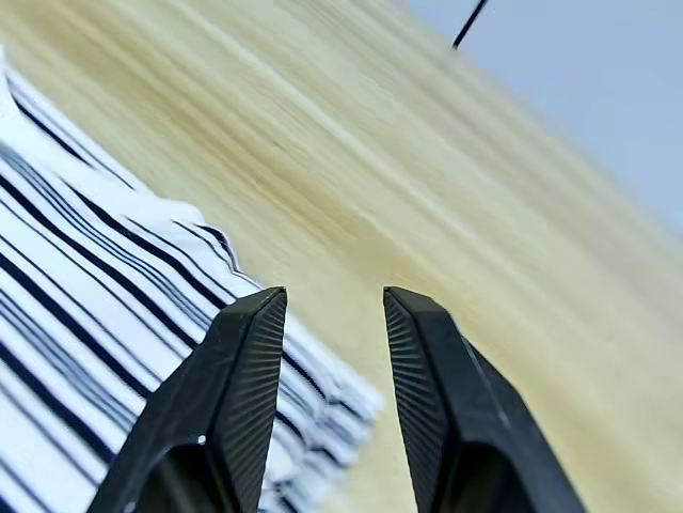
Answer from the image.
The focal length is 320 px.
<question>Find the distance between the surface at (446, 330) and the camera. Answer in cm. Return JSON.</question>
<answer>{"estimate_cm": 6.7}</answer>
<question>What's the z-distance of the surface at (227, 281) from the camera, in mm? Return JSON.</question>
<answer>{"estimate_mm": 149}</answer>
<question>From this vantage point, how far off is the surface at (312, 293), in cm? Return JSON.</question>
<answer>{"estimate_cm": 16.9}</answer>
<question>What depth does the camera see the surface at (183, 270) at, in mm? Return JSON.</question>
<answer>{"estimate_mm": 146}</answer>
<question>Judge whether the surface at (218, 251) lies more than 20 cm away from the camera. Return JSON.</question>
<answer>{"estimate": false}</answer>
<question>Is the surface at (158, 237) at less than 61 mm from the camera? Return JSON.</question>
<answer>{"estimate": false}</answer>
